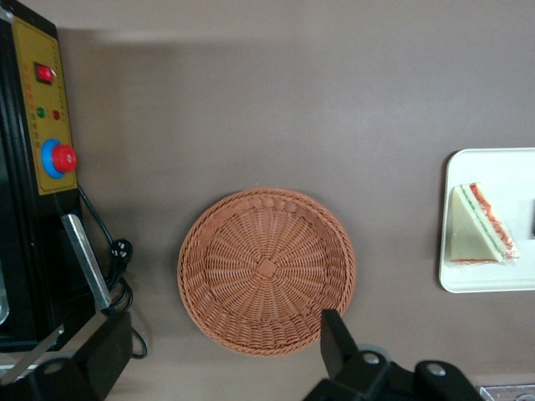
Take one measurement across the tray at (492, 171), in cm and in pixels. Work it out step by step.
Actual size ~ 26.8 cm
Edge pixels: (486, 149), (486, 291)
Apparent size = 291 - 149 = 142 px
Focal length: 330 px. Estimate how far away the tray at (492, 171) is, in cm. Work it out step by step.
Distance from the camera = focal length * actual size / apparent size = 330 * 26.8 / 142 = 62.3 cm
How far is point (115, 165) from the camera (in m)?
0.549
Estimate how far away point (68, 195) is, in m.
0.514
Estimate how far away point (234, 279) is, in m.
0.576
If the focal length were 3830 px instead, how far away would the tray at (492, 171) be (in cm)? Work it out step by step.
Distance from the camera = focal length * actual size / apparent size = 3830 * 26.8 / 142 = 722.8 cm
